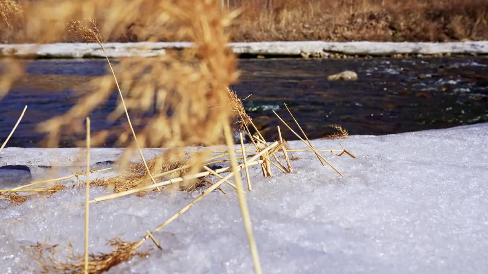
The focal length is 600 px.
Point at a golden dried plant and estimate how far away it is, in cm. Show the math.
Location: (238, 110)
Opposite edges: (228, 88), (244, 128)
Apparent size = √((244 - 228)² + (128 - 88)²) = 43 px
Actual size ≈ 17.7 cm
Depth = focal length · actual size / apparent size = 600 · 17.7 / 43 = 247.0 cm
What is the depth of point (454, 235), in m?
1.988
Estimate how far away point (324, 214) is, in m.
2.124
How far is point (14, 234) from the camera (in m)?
2.040
